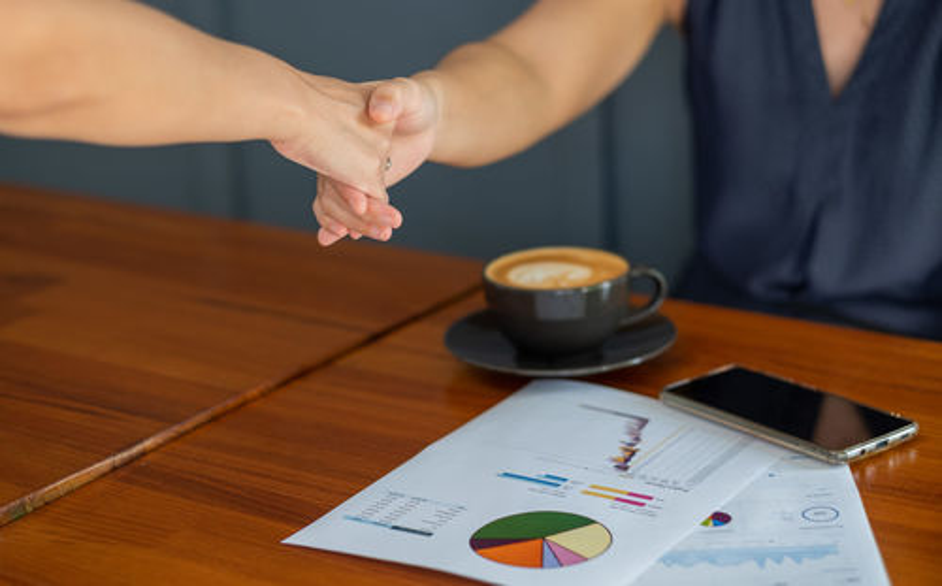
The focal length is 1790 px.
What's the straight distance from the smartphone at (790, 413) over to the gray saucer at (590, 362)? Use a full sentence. A string stretched from the smartphone at (790, 413) to the gray saucer at (590, 362) would measure 5.5in.
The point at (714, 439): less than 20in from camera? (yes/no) no
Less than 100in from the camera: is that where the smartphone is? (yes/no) yes
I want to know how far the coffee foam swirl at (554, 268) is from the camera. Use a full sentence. The range from the camera to the coffee foam swirl at (554, 268) is 46.3in.
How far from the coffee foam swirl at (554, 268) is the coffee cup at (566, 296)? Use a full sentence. The vector from the coffee cup at (566, 296) to the coffee foam swirl at (554, 268) has a length of 2.4in.
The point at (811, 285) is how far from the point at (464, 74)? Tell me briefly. Straight-line distance, the point at (464, 74) to the point at (811, 285): 13.4in.
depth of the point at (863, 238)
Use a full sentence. The camera is separated from the point at (863, 238) by 55.7in.
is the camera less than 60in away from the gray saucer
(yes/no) yes
